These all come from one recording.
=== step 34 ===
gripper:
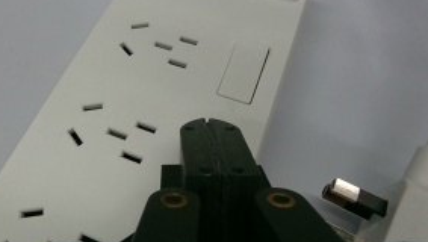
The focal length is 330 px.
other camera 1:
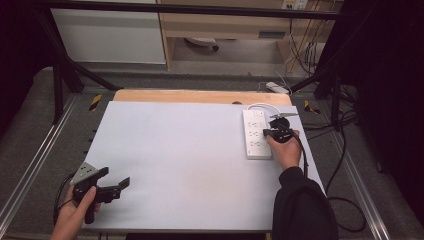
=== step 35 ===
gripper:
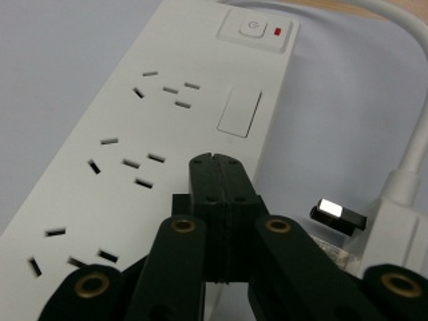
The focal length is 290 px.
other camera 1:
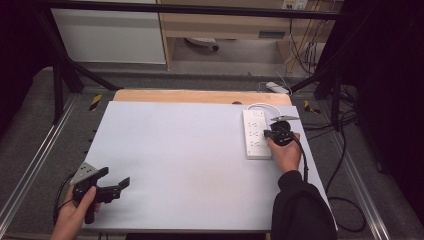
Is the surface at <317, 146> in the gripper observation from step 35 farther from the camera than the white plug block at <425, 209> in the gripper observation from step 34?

Yes.

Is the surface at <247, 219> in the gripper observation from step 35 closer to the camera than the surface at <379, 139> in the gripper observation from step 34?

Yes.

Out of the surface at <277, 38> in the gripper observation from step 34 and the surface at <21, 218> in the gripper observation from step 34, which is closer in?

surface at <21, 218> in the gripper observation from step 34

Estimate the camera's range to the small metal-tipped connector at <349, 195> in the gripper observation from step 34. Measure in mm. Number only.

114

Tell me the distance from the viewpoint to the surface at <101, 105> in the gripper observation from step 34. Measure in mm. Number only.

125

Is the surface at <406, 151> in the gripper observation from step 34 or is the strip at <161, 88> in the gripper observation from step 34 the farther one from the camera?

surface at <406, 151> in the gripper observation from step 34

